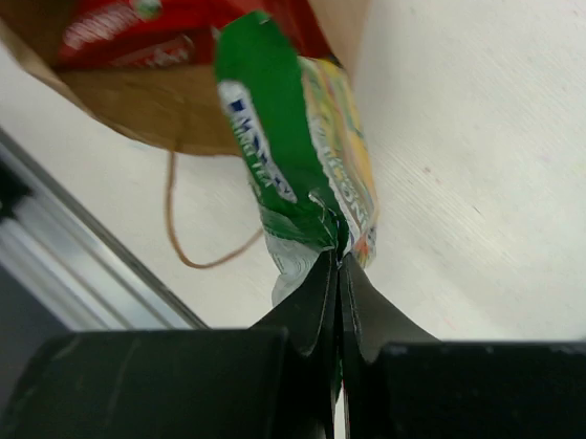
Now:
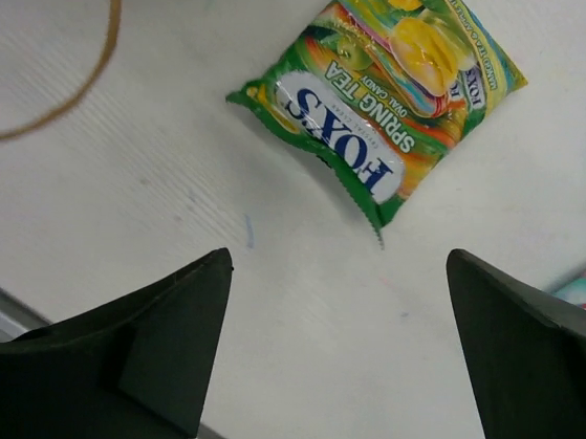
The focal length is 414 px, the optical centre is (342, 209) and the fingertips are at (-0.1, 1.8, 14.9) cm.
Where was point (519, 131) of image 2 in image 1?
[551, 208]
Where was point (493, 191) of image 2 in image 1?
[533, 254]
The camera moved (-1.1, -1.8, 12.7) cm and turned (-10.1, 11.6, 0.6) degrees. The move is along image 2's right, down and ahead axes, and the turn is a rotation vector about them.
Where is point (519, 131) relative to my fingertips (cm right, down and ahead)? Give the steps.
In image 1: (551, 208)
Lens distortion: small
With the camera's turn undone = (551, 208) rotated by (10.1, -11.6, -0.6) degrees = (456, 135)
Disparity in x = 456 - 519 = -63 px
Pixels from centre = 456 - 342 = 114 px
Depth = (focal length * move right - pixels from centre * move ahead) / disparity = (414 * (-1.1) - 114 * 12.7) / (-63) = (-455.4 - 1447.8) / (-63) = -1903.2 / (-63) = 30.2 cm
Right of the camera = (x - centre x) * depth / focal length = (519 - 342) * 30.2 / 414 = 12.9 cm
Down from the camera = (y - centre y) * depth / focal length = (131 - 209) * 30.2 / 414 = -5.7 cm
Offset = (right, down, depth) - fingertips = (12.9, -5.7, 30.2) - (-0.1, 1.8, 14.9) = (13.0, -7.5, 15.3) cm
If I closed now, would that point be between the fingertips? no
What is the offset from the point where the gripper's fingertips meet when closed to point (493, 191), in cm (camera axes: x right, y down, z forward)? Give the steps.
In image 1: (533, 254)
Lens distortion: small
With the camera's turn undone = (533, 254) rotated by (10.1, -11.6, -0.6) degrees = (438, 179)
Disparity in x = 438 - 493 = -55 px
Pixels from centre = 438 - 342 = 96 px
Depth = (focal length * move right - pixels from centre * move ahead) / disparity = (414 * (-1.1) - 96 * 12.7) / (-55) = (-455.4 - 1219.2) / (-55) = -1674.6 / (-55) = 30.4 cm
Right of the camera = (x - centre x) * depth / focal length = (493 - 342) * 30.4 / 414 = 11.1 cm
Down from the camera = (y - centre y) * depth / focal length = (191 - 209) * 30.4 / 414 = -1.3 cm
Offset = (right, down, depth) - fingertips = (11.1, -1.3, 30.4) - (-0.1, 1.8, 14.9) = (11.2, -3.1, 15.5) cm
If I closed now, would that point be between the fingertips? no
